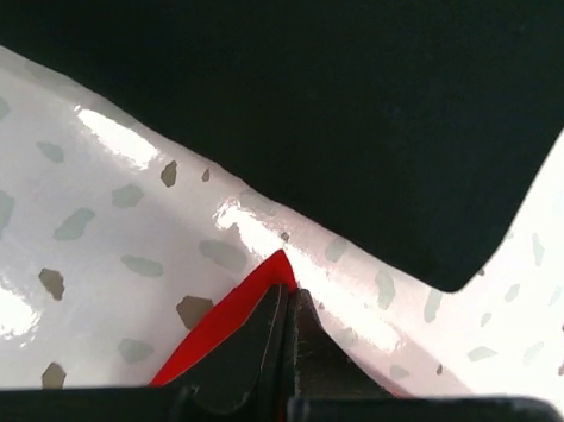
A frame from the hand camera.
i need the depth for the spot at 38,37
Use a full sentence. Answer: The scene depth at the spot at 38,37 is 15.9cm.
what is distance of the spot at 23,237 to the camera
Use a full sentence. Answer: Relative to the camera, the spot at 23,237 sits at a depth of 17.8cm.
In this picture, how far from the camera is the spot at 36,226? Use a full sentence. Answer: The range from the camera to the spot at 36,226 is 17.8cm.
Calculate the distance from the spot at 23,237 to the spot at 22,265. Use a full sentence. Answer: Taking depth into account, the spot at 23,237 and the spot at 22,265 are 1.1cm apart.
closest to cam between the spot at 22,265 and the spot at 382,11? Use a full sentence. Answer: Of the spot at 22,265 and the spot at 382,11, the shallower in depth is the spot at 382,11.
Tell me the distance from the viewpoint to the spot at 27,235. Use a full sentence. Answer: The range from the camera to the spot at 27,235 is 17.8cm.
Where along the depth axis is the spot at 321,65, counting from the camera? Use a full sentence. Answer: Along the camera's viewing axis, the spot at 321,65 is 14.6cm out.
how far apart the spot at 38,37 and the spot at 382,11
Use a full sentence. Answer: From the spot at 38,37 to the spot at 382,11 it is 11.3cm.
